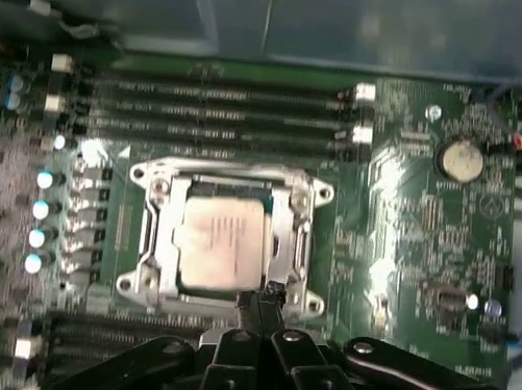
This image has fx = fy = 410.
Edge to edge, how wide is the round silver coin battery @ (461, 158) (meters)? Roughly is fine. 0.02 m
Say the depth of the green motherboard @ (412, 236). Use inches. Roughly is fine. 8 in
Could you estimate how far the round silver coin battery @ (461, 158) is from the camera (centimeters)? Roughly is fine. 20 cm
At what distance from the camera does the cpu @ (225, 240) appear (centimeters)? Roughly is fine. 20 cm
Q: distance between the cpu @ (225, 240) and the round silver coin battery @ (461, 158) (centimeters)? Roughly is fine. 12 cm
